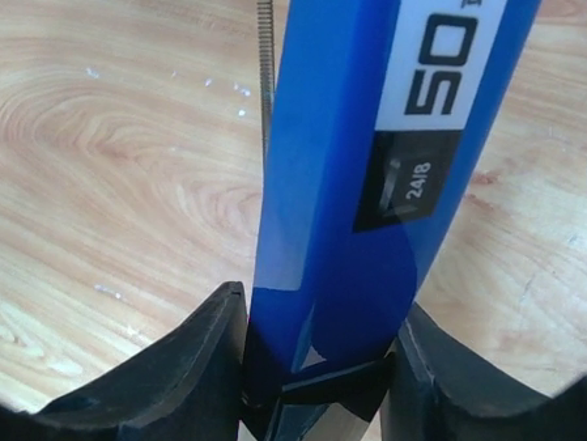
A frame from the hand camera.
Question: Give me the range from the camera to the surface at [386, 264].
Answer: 9cm

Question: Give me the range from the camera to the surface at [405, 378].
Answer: 9cm

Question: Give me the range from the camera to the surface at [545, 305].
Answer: 18cm

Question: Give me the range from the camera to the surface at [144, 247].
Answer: 22cm

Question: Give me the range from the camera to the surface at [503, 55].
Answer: 7cm

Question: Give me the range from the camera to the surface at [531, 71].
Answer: 18cm

